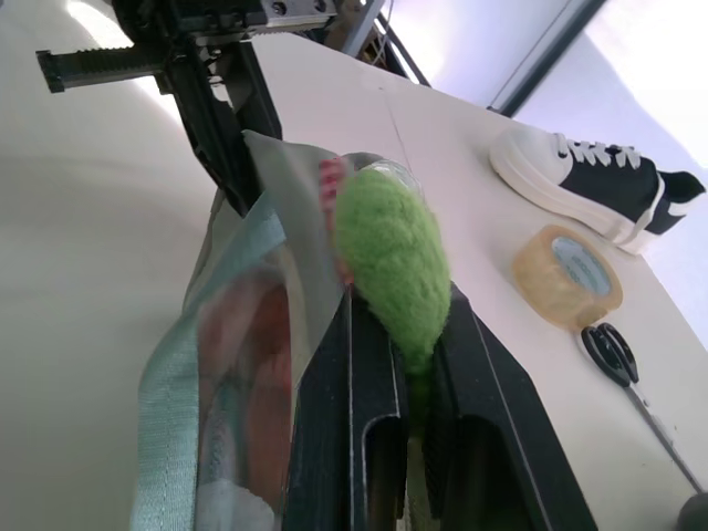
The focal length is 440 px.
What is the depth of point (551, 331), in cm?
41.7
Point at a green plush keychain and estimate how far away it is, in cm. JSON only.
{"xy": [394, 259], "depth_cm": 6.6}
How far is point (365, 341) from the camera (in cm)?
6.3
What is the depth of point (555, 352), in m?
0.401
